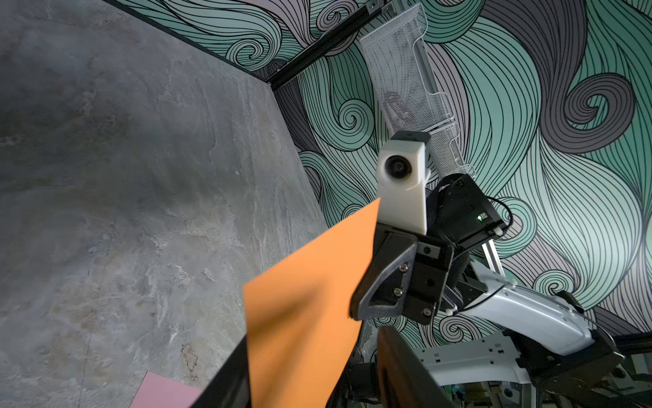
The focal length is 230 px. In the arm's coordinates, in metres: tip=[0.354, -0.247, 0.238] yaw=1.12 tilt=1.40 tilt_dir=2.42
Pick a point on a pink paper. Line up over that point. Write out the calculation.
Pink paper: at (161, 393)
Going straight down, the gripper lands at: (81, 393)
Gap right in the picture ~ 0.065 m
Gap up in the picture ~ 0.008 m
Picture right, in the arm's axes = (cos(yaw), sin(yaw)) = (cos(1.12), sin(1.12)) = (0.436, 0.900)
Picture up, in the arm's axes = (-sin(yaw), cos(yaw)) = (-0.900, 0.436)
Move = gap right * picture right + gap up * picture up = 0.065 * (0.436, 0.900) + 0.008 * (-0.900, 0.436) = (0.021, 0.062) m
Goal = tip + move = (0.354, -0.247) + (0.021, 0.062) = (0.375, -0.185) m
Length of the move = sqrt(0.021**2 + 0.062**2) = 0.065 m
Lined up already (within 0.02 m)? 0.065 >= 0.02, so no
